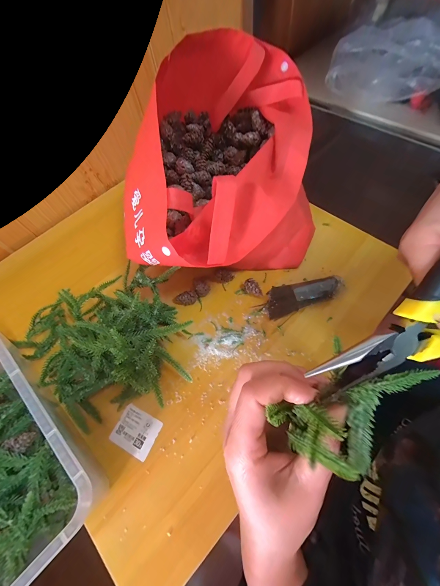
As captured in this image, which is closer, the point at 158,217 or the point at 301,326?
the point at 158,217

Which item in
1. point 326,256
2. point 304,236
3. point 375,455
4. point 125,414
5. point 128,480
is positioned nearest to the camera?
point 375,455

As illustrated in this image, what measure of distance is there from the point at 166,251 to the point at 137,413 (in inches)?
9.04

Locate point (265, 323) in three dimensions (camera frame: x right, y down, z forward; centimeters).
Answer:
(7.2, 4.8, 38.1)

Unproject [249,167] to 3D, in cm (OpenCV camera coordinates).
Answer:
(3.7, -15.8, 30.7)

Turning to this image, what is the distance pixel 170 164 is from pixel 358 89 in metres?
0.443

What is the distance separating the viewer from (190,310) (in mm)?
401

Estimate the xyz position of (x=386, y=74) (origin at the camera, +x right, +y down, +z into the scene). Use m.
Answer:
(0.346, -0.454, 0.505)

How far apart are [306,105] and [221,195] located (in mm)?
256

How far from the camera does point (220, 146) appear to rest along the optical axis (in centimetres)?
44.0

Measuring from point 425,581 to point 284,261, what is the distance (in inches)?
13.65

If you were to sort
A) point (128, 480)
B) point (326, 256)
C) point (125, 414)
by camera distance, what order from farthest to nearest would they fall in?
point (326, 256) → point (125, 414) → point (128, 480)

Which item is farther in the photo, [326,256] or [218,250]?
[326,256]

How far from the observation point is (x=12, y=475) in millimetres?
254

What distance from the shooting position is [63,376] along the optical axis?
32.6 centimetres

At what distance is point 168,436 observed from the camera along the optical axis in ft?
1.053

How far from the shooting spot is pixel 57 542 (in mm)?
173

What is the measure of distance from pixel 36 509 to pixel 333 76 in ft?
2.511

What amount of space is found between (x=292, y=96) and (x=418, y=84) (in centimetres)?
29.3

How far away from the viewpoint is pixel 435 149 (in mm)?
467

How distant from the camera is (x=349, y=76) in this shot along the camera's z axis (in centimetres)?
49.4

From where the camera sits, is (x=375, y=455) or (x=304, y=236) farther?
(x=304, y=236)

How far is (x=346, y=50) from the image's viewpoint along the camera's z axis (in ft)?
1.611
